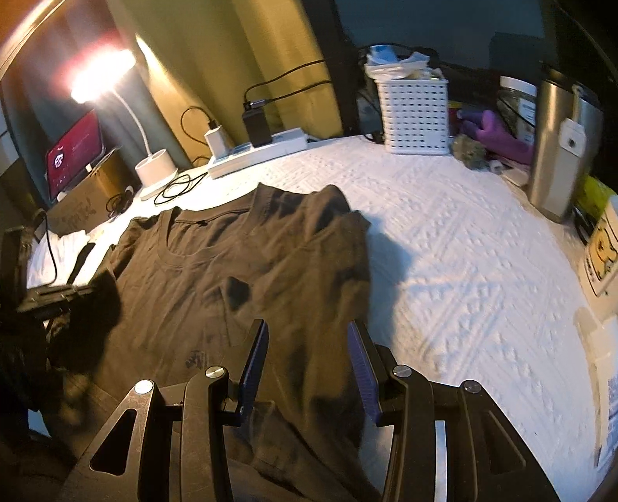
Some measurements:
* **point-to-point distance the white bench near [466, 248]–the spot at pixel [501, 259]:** 3.6 cm.
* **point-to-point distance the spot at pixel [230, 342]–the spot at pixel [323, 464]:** 10.9 cm.
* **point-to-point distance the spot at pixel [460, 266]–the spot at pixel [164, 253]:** 33.4 cm.
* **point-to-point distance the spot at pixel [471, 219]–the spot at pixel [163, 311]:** 32.4 cm.
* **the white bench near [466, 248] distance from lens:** 17.9 cm.
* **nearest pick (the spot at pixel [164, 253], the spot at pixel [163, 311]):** The spot at pixel [163, 311].
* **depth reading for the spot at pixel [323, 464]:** 8.6 cm.
